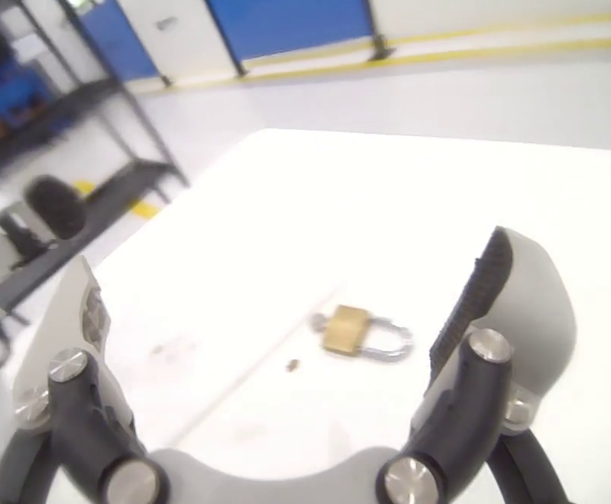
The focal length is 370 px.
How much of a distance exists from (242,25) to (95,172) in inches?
65.93

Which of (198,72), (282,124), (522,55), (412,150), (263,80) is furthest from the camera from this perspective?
(198,72)

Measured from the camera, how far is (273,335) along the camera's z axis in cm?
36.4

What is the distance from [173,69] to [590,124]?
11.806 feet

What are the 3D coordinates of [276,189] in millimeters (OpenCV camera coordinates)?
(-45, -93, 542)

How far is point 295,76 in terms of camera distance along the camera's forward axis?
2.606m

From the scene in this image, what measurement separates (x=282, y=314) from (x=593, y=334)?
0.254m

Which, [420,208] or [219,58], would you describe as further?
[219,58]

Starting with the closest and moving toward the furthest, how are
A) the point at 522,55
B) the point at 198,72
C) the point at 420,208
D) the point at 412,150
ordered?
the point at 420,208 → the point at 412,150 → the point at 522,55 → the point at 198,72

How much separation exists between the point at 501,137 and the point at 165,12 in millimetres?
3039

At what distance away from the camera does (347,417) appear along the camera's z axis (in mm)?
287

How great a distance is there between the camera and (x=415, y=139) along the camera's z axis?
50.7cm

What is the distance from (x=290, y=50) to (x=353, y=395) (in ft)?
9.593

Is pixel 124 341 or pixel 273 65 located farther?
pixel 273 65

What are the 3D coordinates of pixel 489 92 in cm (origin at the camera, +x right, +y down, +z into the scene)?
(79.7, -69.4, 159.8)

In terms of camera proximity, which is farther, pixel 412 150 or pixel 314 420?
pixel 412 150

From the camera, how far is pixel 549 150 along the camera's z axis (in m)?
0.398

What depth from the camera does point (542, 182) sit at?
37.3 centimetres

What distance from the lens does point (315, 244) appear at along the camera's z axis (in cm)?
43.4

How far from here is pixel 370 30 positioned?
2270 millimetres

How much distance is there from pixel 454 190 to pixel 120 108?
4390mm

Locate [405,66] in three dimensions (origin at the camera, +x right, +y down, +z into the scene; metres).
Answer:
(0.565, -1.054, 2.061)

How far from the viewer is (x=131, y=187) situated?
129.4cm
